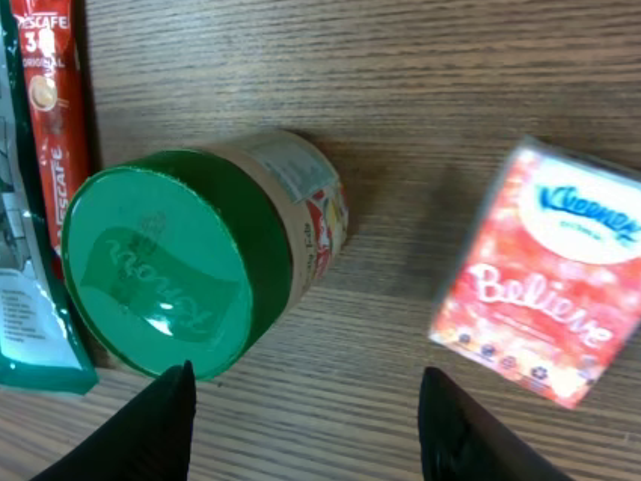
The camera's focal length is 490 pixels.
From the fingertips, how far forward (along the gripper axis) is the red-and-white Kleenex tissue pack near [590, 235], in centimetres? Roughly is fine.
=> 5 centimetres
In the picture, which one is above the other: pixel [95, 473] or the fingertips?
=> the fingertips
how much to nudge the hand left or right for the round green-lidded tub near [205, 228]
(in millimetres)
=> left: 25 millimetres
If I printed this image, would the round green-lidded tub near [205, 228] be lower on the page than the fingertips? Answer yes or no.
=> no
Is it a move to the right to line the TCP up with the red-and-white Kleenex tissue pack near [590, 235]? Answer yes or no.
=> yes
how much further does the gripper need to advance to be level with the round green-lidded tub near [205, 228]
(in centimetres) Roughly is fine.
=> 4 centimetres
